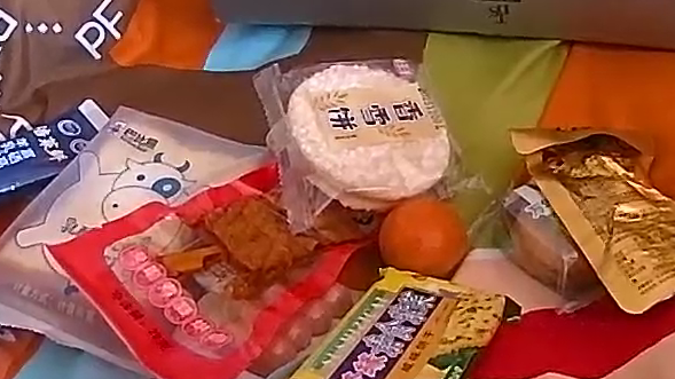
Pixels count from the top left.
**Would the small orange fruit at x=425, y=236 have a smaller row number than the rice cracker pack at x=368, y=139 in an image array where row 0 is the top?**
No

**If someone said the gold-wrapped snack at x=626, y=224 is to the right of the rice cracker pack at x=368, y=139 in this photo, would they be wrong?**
No

